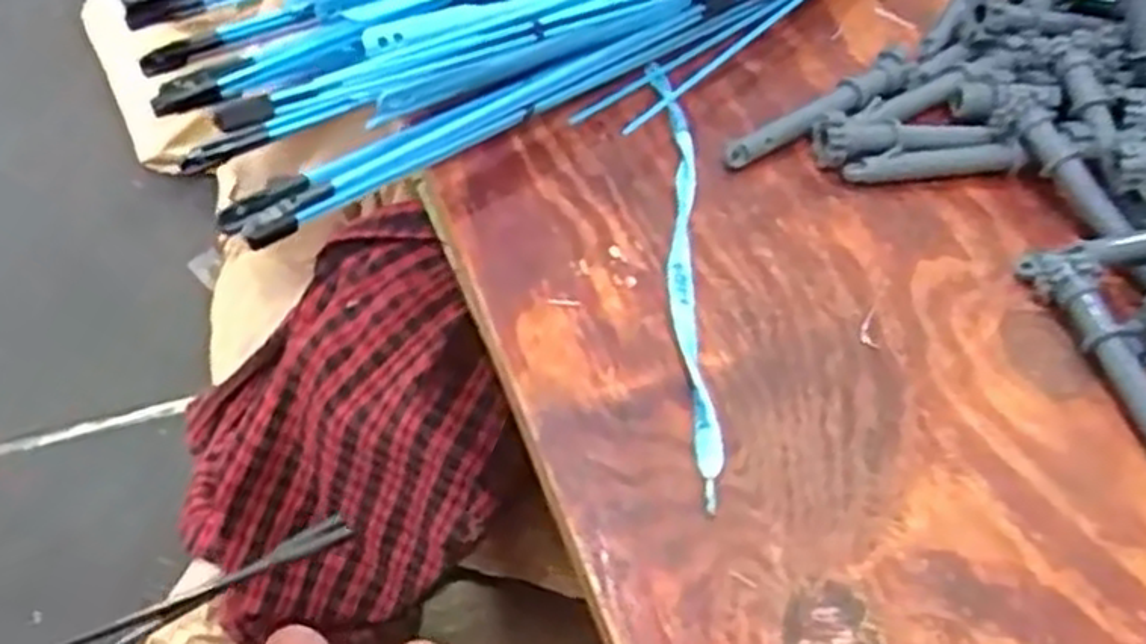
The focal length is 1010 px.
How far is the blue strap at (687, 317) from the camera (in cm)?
36.7
